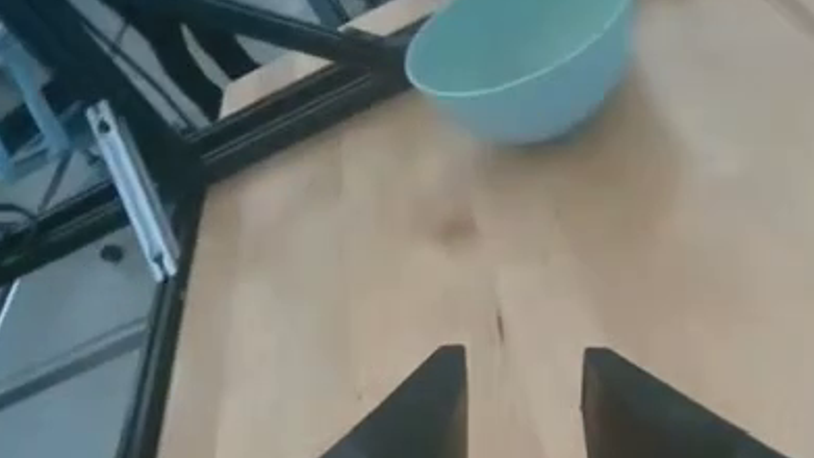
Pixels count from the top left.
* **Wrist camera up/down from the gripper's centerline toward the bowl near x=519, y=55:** up
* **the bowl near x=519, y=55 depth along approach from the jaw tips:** 42.4 cm
